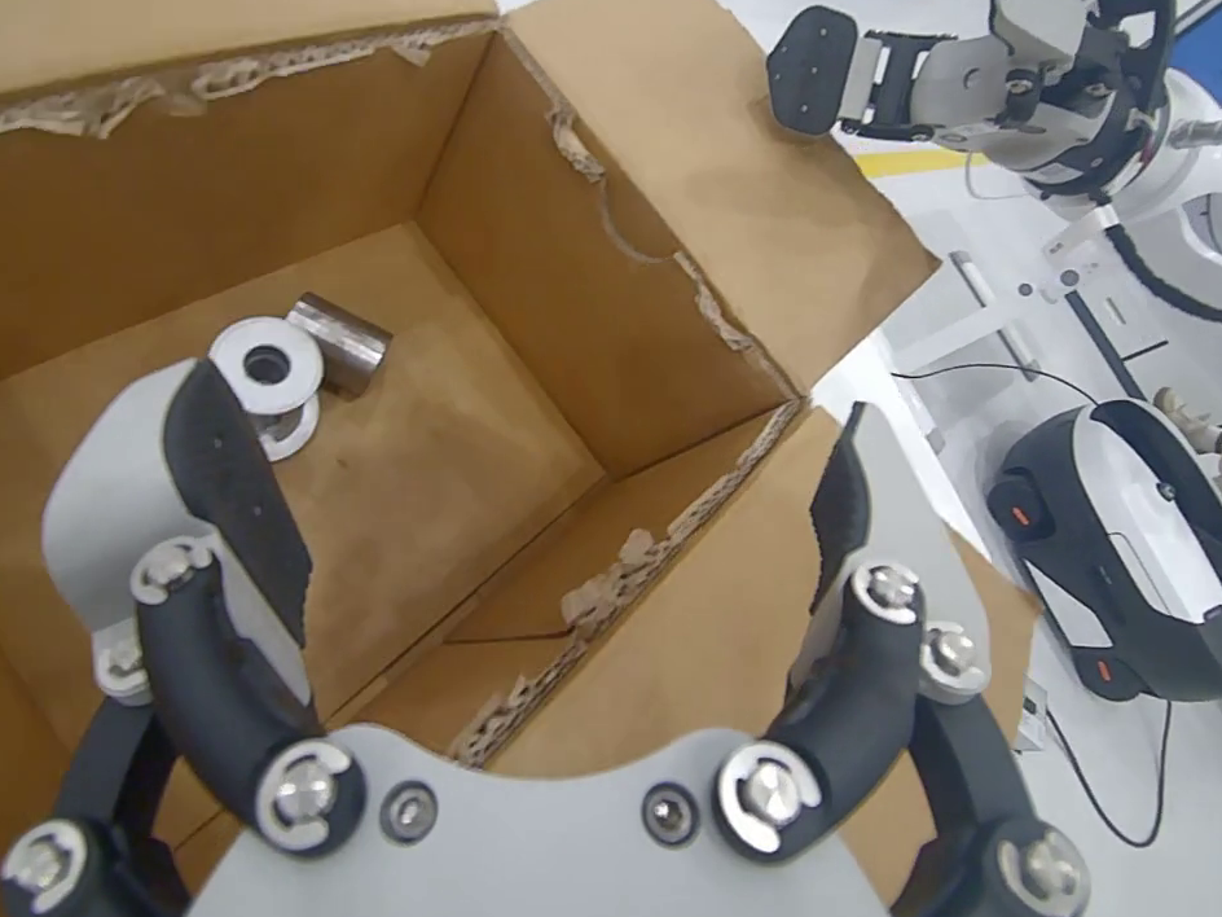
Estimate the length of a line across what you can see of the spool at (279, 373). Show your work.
True span ≈ 4.9 cm
Endpoints: (243, 319), (301, 407)
Span in the image = √((301 - 243)² + (407 - 319)²) = 105 px
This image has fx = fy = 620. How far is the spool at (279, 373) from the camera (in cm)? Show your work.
Depth = focal length × true span / span in the image = 620 × 4.9 / 105 = 28.9 cm
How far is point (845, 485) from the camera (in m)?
0.105
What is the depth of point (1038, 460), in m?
1.499
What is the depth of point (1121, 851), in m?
1.321
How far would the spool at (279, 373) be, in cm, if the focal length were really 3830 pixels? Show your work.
Depth = focal length × true span / span in the image = 3830 × 4.9 / 105 = 178.7 cm
